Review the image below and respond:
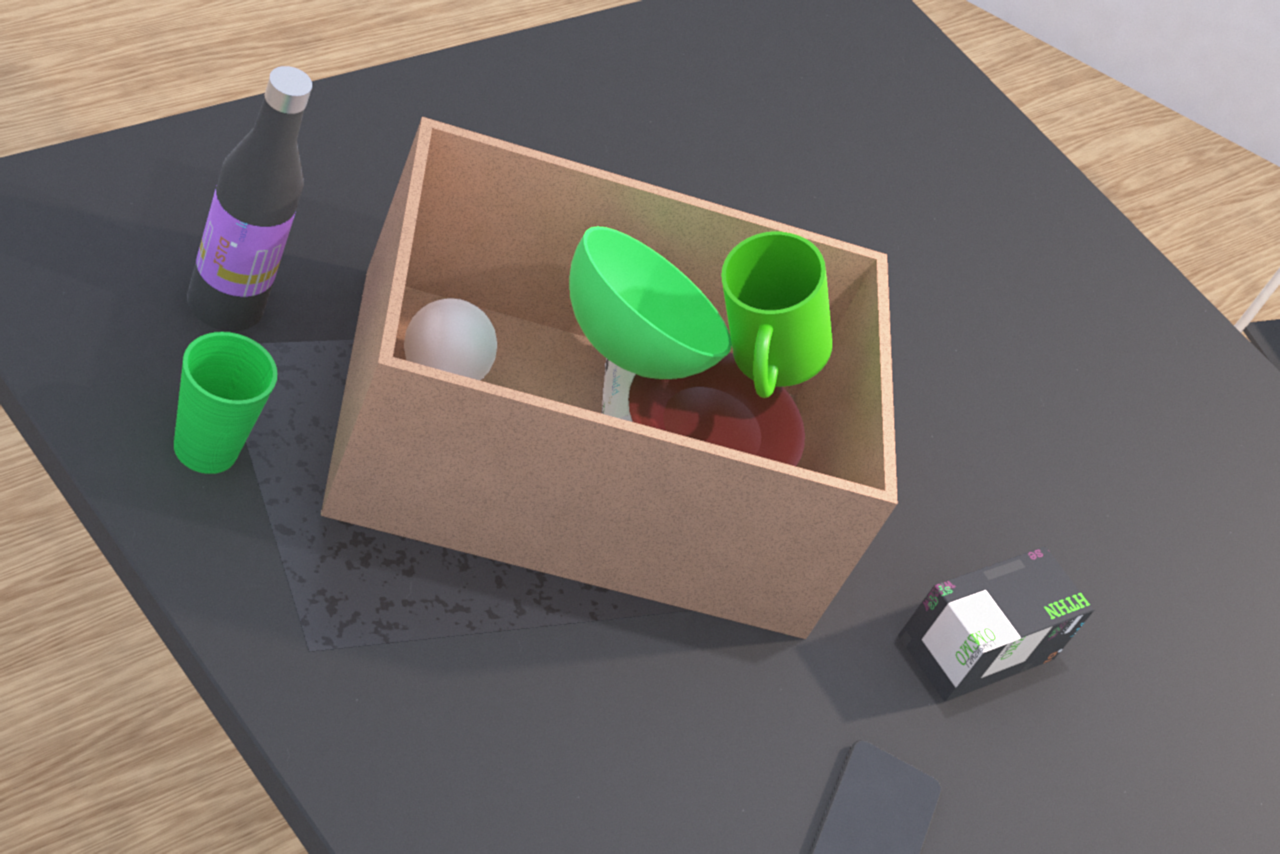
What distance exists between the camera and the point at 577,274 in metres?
1.63

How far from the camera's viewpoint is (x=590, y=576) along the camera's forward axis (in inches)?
65.02

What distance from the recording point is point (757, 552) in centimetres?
162.2

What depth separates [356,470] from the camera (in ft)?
5.17

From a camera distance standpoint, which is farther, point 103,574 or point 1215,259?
point 1215,259

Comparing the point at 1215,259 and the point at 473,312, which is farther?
the point at 1215,259

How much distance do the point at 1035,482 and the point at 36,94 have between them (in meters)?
1.77

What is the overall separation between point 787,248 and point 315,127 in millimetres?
464

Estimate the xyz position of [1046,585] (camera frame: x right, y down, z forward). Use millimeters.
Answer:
(315, 123, 1720)

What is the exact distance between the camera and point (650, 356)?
1617 millimetres

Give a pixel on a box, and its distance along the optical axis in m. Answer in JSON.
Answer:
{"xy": [994, 623], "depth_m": 1.675}

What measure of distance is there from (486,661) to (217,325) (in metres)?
0.34

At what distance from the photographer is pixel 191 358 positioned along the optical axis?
5.130ft

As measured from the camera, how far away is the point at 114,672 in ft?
8.37

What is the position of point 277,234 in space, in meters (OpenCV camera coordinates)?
(-0.267, -0.142, 1.635)

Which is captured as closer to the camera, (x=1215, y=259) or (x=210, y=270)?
(x=210, y=270)

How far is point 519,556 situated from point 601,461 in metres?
0.12

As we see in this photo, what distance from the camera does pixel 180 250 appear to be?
1738mm

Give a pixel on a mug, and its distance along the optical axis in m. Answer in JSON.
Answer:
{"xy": [772, 286], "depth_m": 1.691}
